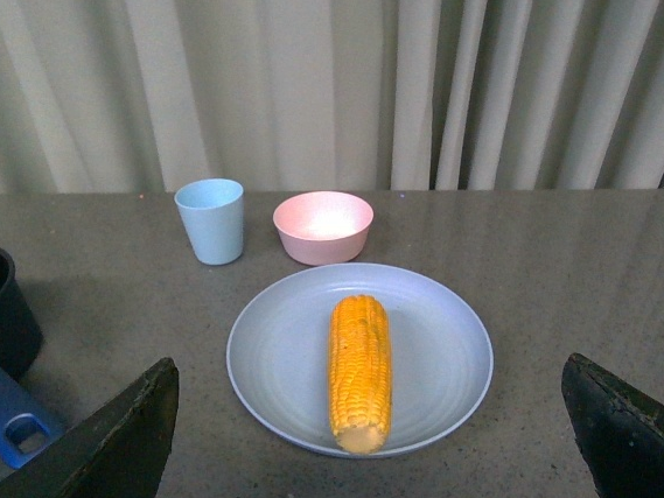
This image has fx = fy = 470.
### Need to know the nearer one: the spot at pixel 221,300 or the plate at 447,352. Return JSON.
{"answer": "plate at 447,352"}

### What is the distance between the camera and the spot at pixel 330,249 in inches? Return JSON.
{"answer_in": 20.7}

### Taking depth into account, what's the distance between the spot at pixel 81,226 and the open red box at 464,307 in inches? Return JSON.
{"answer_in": null}

### Does the spot at pixel 186,401 lie beyond 30in of the camera? Return JSON.
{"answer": false}

